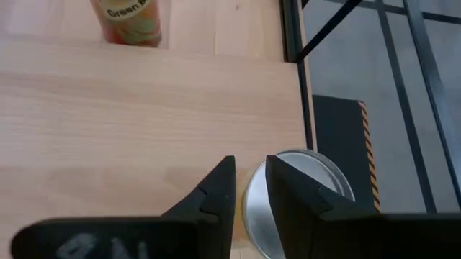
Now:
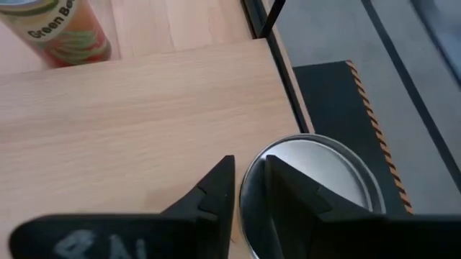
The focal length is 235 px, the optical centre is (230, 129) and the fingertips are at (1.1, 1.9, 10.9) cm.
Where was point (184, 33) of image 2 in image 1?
[226, 41]
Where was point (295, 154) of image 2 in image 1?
[294, 164]
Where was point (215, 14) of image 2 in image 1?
[257, 31]
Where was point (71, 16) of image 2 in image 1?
[145, 6]
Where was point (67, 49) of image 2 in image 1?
[130, 30]
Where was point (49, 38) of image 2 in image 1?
[121, 19]
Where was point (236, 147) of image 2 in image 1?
[248, 149]
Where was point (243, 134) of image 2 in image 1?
[256, 140]
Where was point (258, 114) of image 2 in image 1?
[273, 126]
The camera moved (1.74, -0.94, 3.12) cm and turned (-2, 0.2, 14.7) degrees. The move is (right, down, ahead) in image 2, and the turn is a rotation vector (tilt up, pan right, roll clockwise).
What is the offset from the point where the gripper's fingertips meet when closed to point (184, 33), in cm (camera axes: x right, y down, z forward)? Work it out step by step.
In image 1: (226, 41)
Lens distortion: small
Without the rotation = (226, 41) rotated by (2, -0.2, -14.7) degrees = (202, 36)
Parallax in x = 202 - 184 = 18 px
Pixels from centre = 202 - 230 = -28 px
Depth = (focal length * move right - pixels from centre * move ahead) / parallax = (235 * 1.74 - (-28) * 3.12) / 18 = (408.9 - (-87.36)) / 18 = 496.26 / 18 = 27.6 cm
Right of the camera = (x - centre x) * depth / focal length = (184 - 230) * 27.6 / 235 = -5.4 cm
Down from the camera = (y - centre y) * depth / focal length = (33 - 129) * 27.6 / 235 = -11.3 cm
From the fingertips = (right, down, depth) - fingertips = (-5.4, -11.3, 27.6) - (1.1, 1.9, 10.9) = (-6.5, -13.2, 16.7) cm
Would the fingertips close on that exact spot? no
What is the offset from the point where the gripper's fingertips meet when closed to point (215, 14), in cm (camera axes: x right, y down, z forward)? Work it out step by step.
In image 1: (257, 31)
Lens distortion: small
Without the rotation = (257, 31) rotated by (2, -0.2, -14.7) degrees = (229, 18)
Parallax in x = 229 - 215 = 14 px
Pixels from centre = 229 - 230 = -1 px
Depth = (focal length * move right - pixels from centre * move ahead) / parallax = (235 * 1.74 - (-1) * 3.12) / 14 = (408.9 - (-3.12)) / 14 = 412.02 / 14 = 29.4 cm
Right of the camera = (x - centre x) * depth / focal length = (215 - 230) * 29.4 / 235 = -1.9 cm
Down from the camera = (y - centre y) * depth / focal length = (14 - 129) * 29.4 / 235 = -14.4 cm
From the fingertips = (right, down, depth) - fingertips = (-1.9, -14.4, 29.4) - (1.1, 1.9, 10.9) = (-3.0, -16.3, 18.5) cm
Would the fingertips close on that exact spot? no
